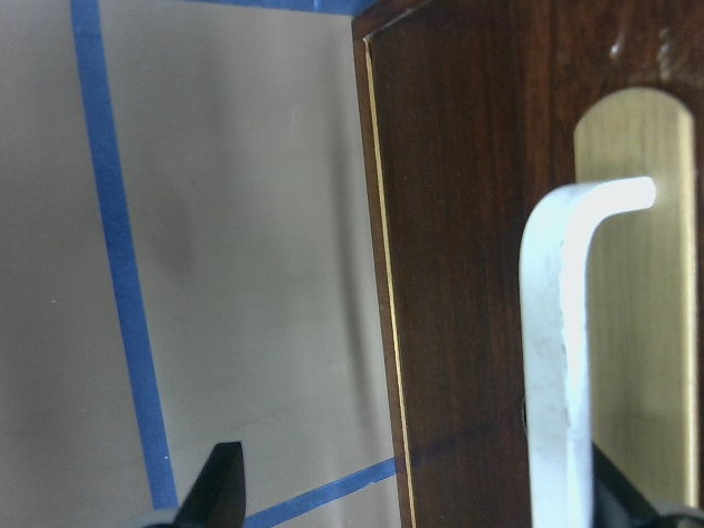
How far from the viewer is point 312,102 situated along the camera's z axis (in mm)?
248

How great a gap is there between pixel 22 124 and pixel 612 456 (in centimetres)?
22.6

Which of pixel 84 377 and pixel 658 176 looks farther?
pixel 84 377

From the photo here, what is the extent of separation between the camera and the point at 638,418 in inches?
5.34

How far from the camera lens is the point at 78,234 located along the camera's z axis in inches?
8.02

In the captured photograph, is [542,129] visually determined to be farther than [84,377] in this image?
No

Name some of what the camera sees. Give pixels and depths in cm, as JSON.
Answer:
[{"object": "curved cream handle", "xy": [555, 364], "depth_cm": 11.9}, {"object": "brass-coloured plate", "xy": [635, 274], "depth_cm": 13.1}]

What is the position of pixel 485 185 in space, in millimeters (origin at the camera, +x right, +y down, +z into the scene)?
(49, -29, 189)

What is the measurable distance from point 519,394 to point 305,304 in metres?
0.11

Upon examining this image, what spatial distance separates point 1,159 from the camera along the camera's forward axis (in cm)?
19.0

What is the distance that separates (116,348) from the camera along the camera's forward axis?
21.3cm

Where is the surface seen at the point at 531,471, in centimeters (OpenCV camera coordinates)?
(4.5, 5.2, 12.9)

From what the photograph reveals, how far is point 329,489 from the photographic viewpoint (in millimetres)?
265

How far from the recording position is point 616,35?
0.442 ft

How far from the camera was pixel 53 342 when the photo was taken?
0.20m

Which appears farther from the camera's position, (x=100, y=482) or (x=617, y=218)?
(x=100, y=482)

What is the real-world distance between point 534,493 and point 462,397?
0.305ft

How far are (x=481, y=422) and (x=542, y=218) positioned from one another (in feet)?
0.40
